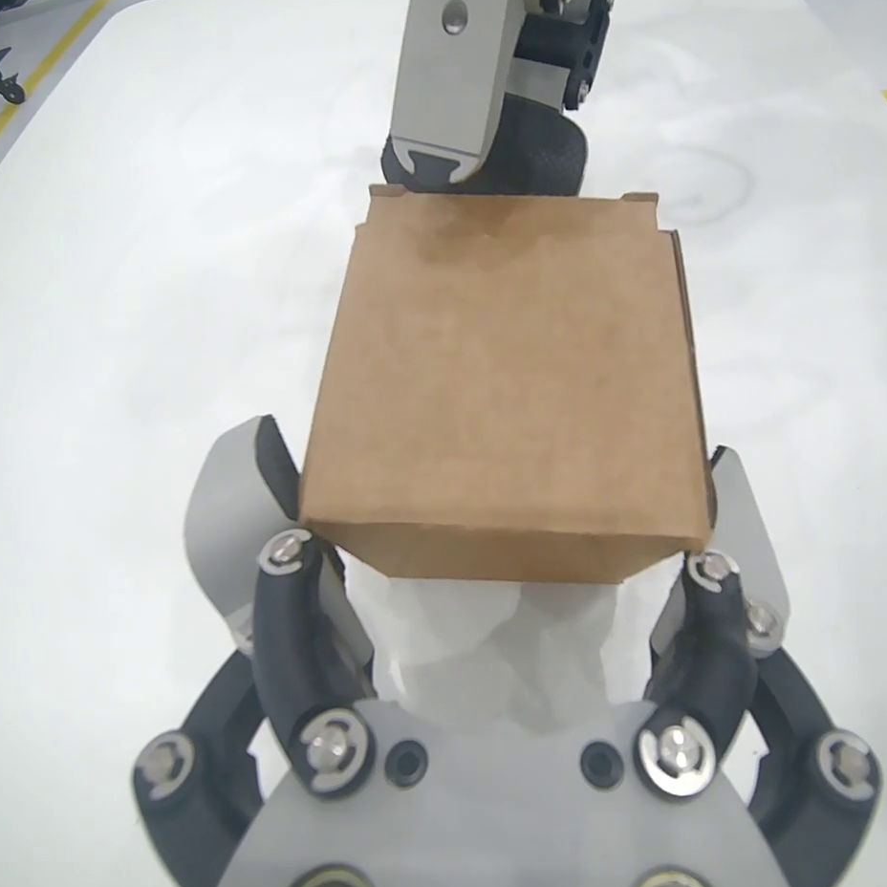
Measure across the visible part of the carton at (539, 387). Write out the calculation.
Physical size ≈ 8.0 cm
Opposite edges: (320, 382), (699, 392)
Apparent size = sqrt((699 - 320)^2 + (392 - 382)^2) = 379 px
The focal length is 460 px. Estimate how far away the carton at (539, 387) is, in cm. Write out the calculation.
Distance from the camera = focal length * physical size / apparent size = 460 * 8.0 / 379 = 9.7 cm
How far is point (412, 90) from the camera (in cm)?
9.2
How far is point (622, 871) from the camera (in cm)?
4.9
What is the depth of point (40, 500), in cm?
17.3
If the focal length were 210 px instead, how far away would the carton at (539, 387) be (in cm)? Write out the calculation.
Distance from the camera = focal length * physical size / apparent size = 210 * 8.0 / 379 = 4.4 cm
